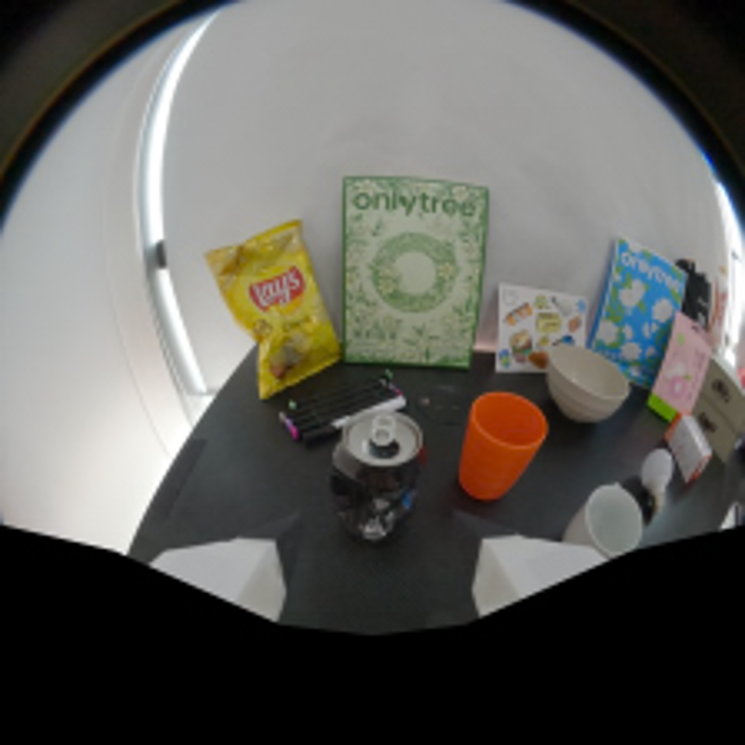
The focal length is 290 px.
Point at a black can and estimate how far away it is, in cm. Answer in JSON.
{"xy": [377, 480], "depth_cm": 17.6}
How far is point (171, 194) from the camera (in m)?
0.352
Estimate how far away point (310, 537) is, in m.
0.228
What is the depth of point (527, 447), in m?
0.203
